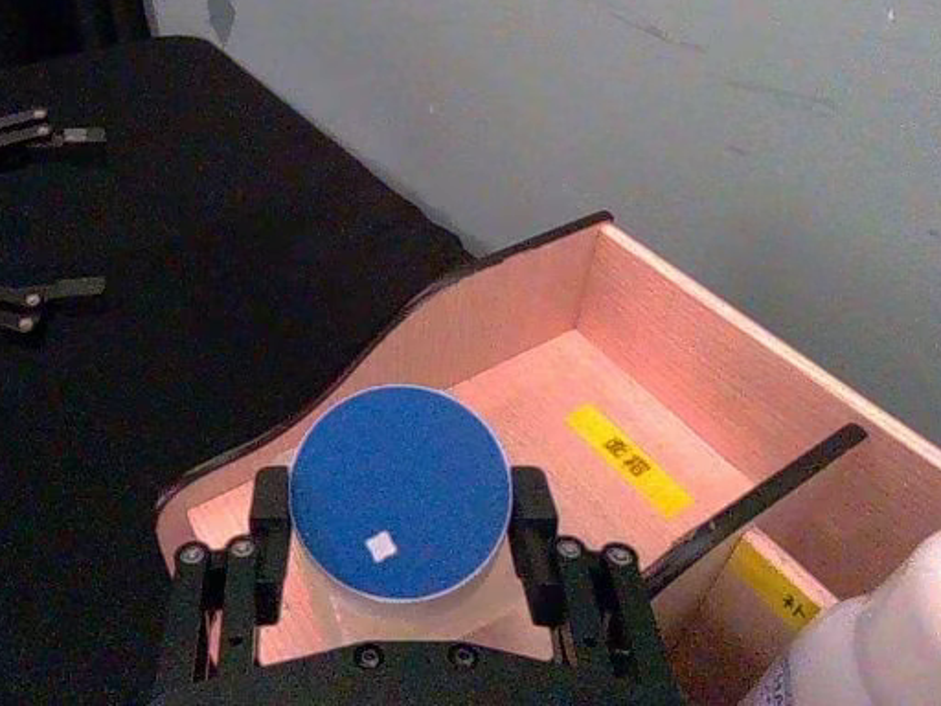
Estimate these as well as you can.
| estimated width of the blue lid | 1.8 inches |
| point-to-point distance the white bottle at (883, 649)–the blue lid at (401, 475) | 3.4 inches |
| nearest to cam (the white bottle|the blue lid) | the white bottle |
